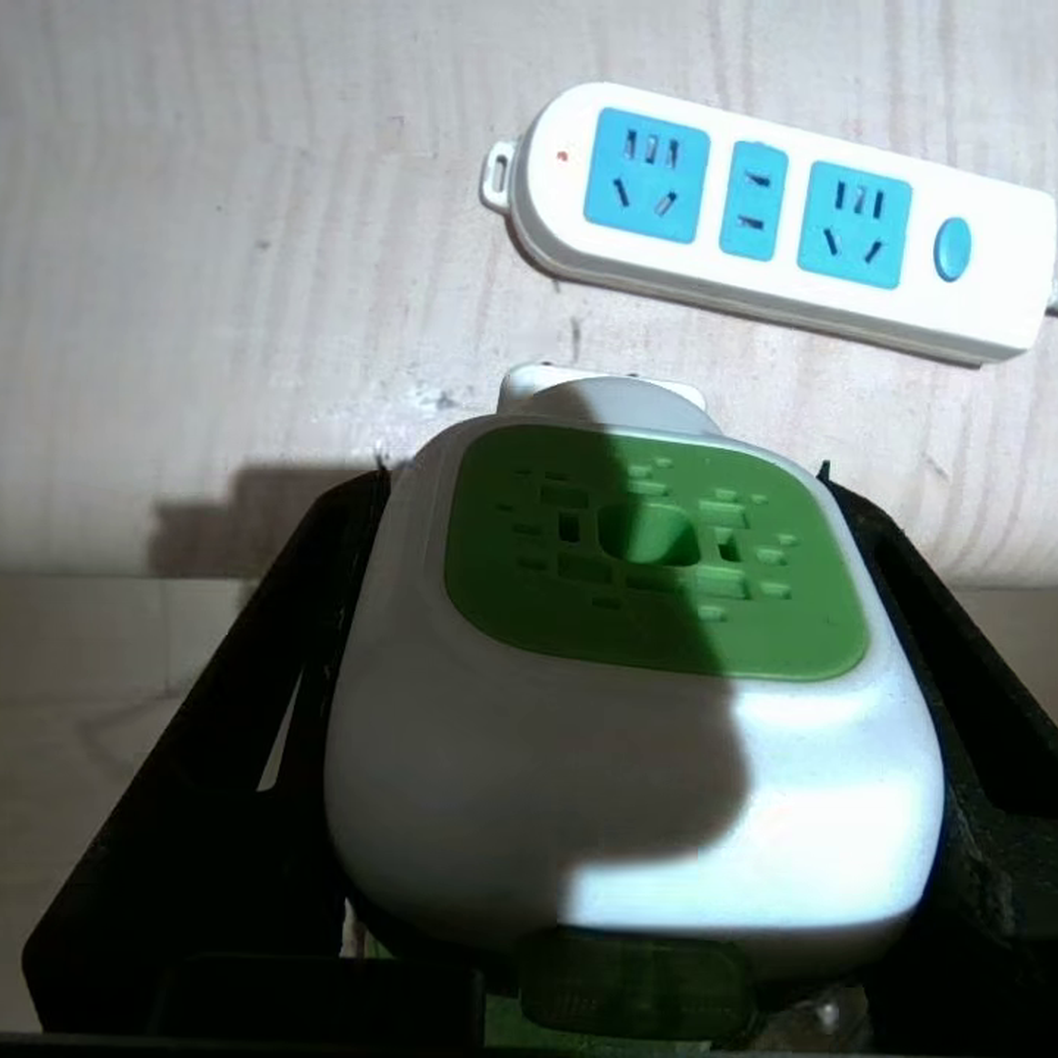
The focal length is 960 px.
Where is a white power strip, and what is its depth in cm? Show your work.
Location: (769, 219)
Opposite edges: (486, 158), (1052, 281)
Size in the image = √((1052 - 486)² + (281 - 158)²) = 579 px
Actual size ≈ 17.8 cm
Distance = focal length × actual size / size in the image = 960 × 17.8 / 579 = 29.5 cm
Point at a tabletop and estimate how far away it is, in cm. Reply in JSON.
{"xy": [11, 294], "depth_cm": 26.8}
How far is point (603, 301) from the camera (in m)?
0.298
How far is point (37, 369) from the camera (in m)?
0.271
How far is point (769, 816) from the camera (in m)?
0.066
